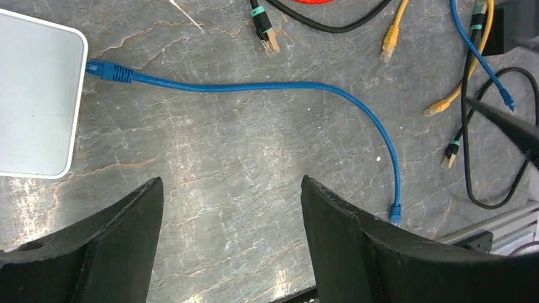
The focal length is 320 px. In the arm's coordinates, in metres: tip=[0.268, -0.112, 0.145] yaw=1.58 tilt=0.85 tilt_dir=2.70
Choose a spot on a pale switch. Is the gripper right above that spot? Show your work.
Pale switch: at (14, 90)
Going straight down, the gripper lands at: (162, 146)
Error right in the image ≈ -0.100 m
Error up in the image ≈ 0.046 m
Image right, in the arm's axes = (cos(yaw), sin(yaw)) = (cos(1.58), sin(1.58)) = (-0.009, 1.000)
Image up, in the arm's axes = (-sin(yaw), cos(yaw)) = (-1.000, -0.009)
Move = error right · image right + error up · image up = -0.100 · (-0.009, 1.000) + 0.046 · (-1.000, -0.009) = (-0.045, -0.100) m
New position = tip + move = (0.268, -0.112) + (-0.045, -0.100) = (0.223, -0.212) m
Distance to move = √((-0.045)² + (-0.100)²) = 0.110 m
Lined up (within 0.02 m)? 0.110 ≥ 0.02, so no
